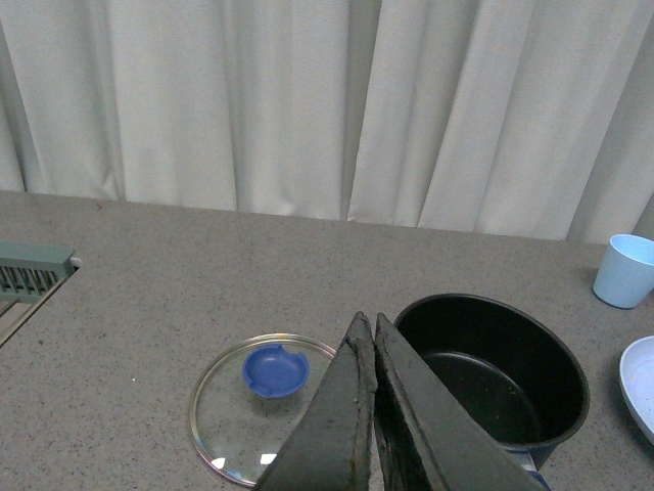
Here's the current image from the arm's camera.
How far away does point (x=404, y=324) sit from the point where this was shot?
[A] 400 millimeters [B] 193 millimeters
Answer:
A
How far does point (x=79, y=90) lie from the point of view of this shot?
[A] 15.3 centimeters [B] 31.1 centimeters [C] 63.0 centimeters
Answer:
C
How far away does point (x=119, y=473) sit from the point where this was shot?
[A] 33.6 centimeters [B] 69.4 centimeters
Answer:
A
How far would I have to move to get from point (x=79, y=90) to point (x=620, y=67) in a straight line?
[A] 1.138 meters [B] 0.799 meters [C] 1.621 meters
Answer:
B
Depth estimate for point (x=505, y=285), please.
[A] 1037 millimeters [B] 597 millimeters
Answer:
B
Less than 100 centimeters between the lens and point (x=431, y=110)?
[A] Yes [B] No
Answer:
A
